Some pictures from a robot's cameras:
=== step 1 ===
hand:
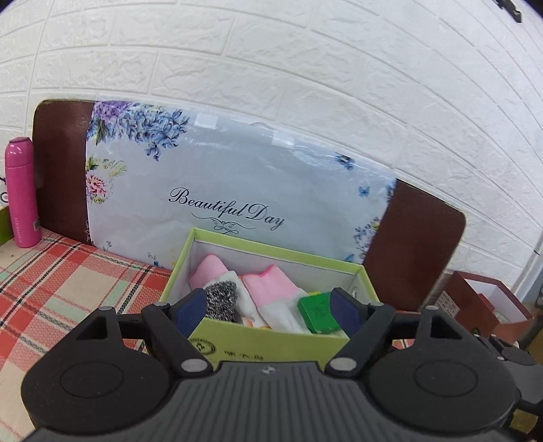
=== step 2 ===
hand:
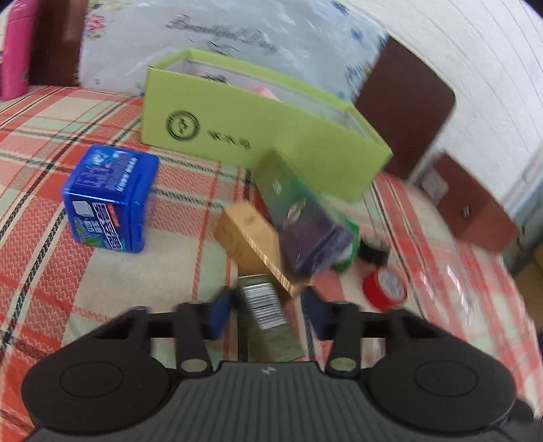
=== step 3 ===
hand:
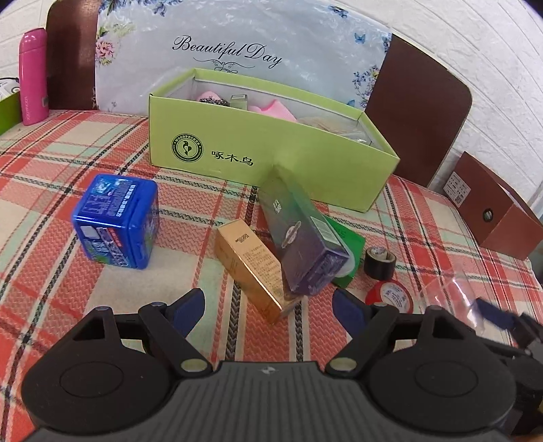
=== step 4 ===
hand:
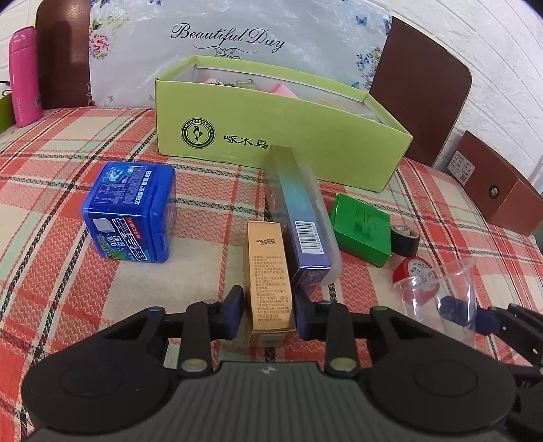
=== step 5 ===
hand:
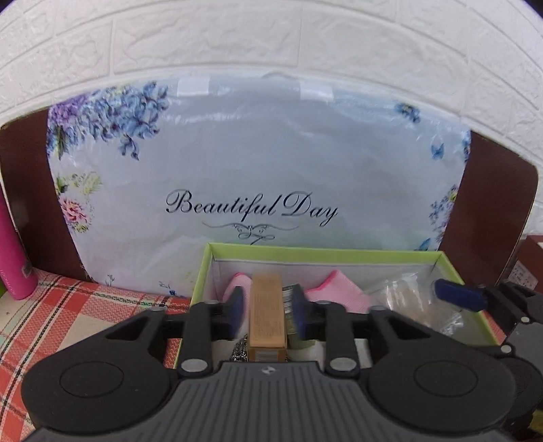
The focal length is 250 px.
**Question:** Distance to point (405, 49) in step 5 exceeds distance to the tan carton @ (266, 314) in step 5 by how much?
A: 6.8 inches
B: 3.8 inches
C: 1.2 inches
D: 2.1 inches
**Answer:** D

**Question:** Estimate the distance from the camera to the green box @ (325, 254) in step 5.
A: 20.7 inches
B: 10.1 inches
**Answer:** B

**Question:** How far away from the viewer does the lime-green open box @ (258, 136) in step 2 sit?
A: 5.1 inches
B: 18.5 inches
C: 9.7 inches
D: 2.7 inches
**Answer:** C

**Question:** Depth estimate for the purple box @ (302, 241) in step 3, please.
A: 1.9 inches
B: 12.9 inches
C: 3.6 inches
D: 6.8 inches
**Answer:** D

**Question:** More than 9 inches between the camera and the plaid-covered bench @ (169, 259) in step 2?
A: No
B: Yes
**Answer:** A

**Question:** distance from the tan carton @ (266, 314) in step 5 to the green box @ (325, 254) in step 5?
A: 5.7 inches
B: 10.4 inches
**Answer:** A

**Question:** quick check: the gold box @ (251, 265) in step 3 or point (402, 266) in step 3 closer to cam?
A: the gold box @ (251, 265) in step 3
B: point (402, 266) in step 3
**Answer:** A

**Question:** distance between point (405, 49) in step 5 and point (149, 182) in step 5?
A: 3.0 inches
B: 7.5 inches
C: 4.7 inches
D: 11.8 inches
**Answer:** D

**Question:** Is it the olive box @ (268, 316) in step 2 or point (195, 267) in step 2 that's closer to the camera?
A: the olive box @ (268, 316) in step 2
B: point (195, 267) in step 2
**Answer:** A

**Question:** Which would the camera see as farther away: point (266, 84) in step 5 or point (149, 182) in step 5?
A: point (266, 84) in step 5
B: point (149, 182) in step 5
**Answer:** B

